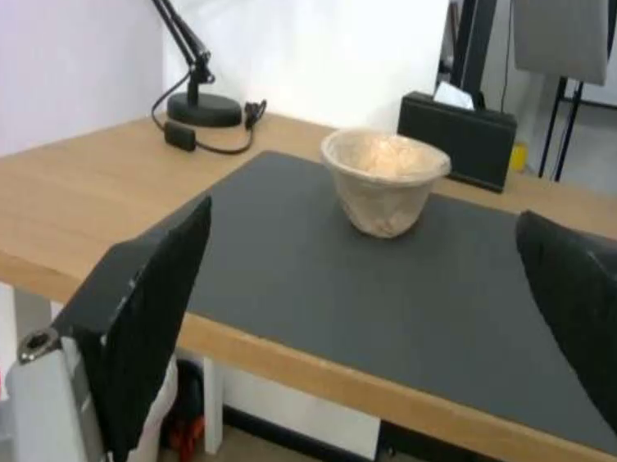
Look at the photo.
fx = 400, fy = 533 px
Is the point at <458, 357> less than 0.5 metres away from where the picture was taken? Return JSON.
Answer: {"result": true}
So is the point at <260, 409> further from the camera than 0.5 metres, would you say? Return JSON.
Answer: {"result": true}
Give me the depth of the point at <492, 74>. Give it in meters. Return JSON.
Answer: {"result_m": 2.626}
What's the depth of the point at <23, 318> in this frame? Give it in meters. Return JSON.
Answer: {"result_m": 0.464}
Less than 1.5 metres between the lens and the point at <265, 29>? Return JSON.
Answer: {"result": true}
